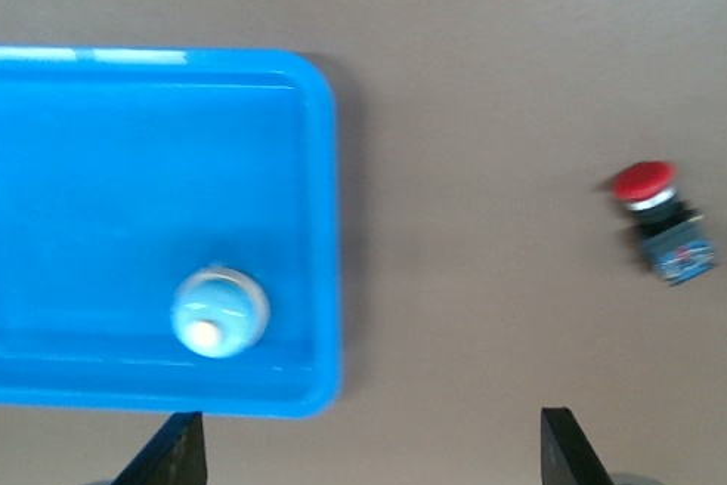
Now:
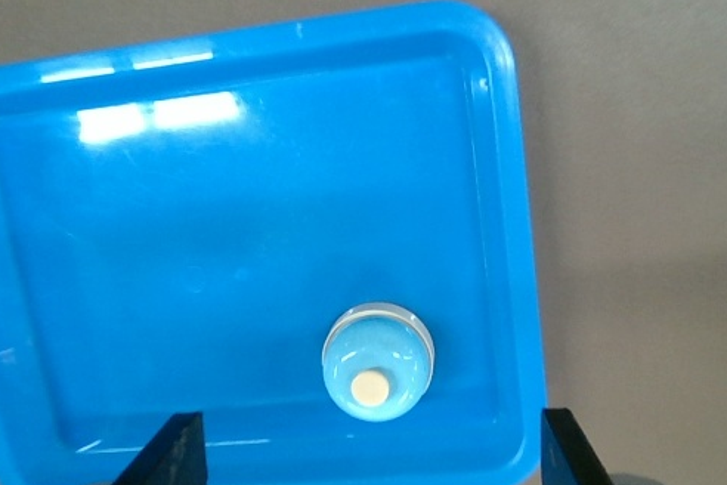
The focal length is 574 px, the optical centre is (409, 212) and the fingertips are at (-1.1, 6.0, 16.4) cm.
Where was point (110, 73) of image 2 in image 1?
[22, 60]
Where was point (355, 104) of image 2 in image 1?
[216, 115]
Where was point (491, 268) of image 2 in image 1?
[310, 252]
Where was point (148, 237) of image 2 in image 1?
[45, 194]
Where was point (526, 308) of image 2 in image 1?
[328, 287]
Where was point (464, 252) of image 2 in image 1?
[293, 237]
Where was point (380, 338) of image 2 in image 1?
[218, 298]
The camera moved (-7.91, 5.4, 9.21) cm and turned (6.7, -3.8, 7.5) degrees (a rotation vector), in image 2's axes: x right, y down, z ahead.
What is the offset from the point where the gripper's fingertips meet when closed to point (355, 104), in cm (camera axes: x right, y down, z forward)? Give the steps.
Match in image 1: (216, 115)
Lens distortion: small
With the camera's turn undone = (216, 115) rotated by (-6.7, 3.8, -7.5) degrees = (253, 207)
Disparity in y = 207 - 104 = 103 px
Pixels from centre = 207 - 212 = -5 px
Depth = (focal length × move down - pixels from centre × move ahead) / disparity = (574 × 5.4 - (-5) × 9.21) / 103 = (3099.6 - (-46.05)) / 103 = 3145.65 / 103 = 30.5 cm
Right of the camera = (x - centre x) × depth / focal length = (355 - 409) × 30.5 / 574 = -2.9 cm
Down from the camera = (y - centre y) × depth / focal length = (104 - 212) × 30.5 / 574 = -5.7 cm
From the fingertips = (right, down, depth) - fingertips = (-2.9, -5.7, 30.5) - (-1.1, 6.0, 16.4) = (-1.8, -11.7, 14.1) cm
Would closing now pinch that exact spot? no
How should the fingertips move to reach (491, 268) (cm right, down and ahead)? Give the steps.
Match in image 1: (310, 252)
Lens distortion: small
With the camera's turn undone = (310, 252) rotated by (-6.7, 3.8, -7.5) degrees = (358, 330)
Disparity in x = 358 - 491 = -133 px
Pixels from centre = 358 - 409 = -51 px
Depth = (focal length × move right - pixels from centre × move ahead) / disparity = (574 × (-7.91) - (-51) × 9.21) / (-133) = (-4540.34 - (-469.71)) / (-133) = -4070.63 / (-133) = 30.6 cm
Right of the camera = (x - centre x) × depth / focal length = (491 - 409) × 30.6 / 574 = 4.4 cm
Down from the camera = (y - centre y) × depth / focal length = (268 - 212) × 30.6 / 574 = 3.0 cm
From the fingertips = (right, down, depth) - fingertips = (4.4, 3.0, 30.6) - (-1.1, 6.0, 16.4) = (5.5, -3.0, 14.2) cm
Would closing now pinch that exact spot? no
